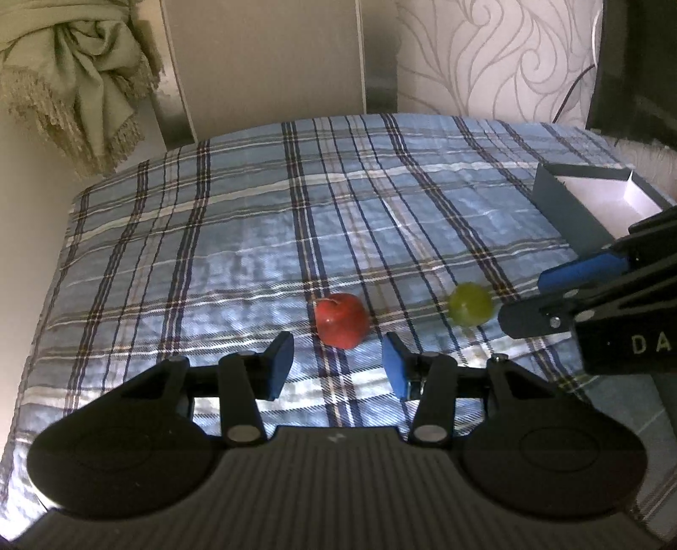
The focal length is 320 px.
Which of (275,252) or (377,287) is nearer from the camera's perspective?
(377,287)

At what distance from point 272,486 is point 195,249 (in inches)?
9.63

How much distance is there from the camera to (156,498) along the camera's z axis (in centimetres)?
3.6

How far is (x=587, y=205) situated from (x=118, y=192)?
550 millimetres

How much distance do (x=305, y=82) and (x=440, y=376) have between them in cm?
46.8

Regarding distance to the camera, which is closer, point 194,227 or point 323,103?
point 194,227

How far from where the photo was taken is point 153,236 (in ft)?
0.903

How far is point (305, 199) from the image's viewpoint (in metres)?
0.292

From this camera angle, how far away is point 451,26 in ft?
1.343

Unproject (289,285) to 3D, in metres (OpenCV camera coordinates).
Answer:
(-0.033, 0.013, 0.216)

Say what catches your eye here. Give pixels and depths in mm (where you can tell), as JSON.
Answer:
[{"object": "green fruit", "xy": [471, 303], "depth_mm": 170}, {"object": "red fruit", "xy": [342, 320], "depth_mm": 166}, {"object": "blue plaid cloth", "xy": [254, 237], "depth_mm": 257}, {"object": "green fringed cloth", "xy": [81, 85]}, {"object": "dark screen", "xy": [635, 68]}]

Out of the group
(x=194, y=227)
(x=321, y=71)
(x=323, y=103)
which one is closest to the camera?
(x=194, y=227)

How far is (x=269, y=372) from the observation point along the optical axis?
108 mm

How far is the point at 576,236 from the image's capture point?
0.207m

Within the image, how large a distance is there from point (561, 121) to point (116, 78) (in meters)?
0.868

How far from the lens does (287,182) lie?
1.027 feet

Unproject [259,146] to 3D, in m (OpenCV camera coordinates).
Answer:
(-0.092, -0.140, 0.343)

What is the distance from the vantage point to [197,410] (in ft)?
0.504
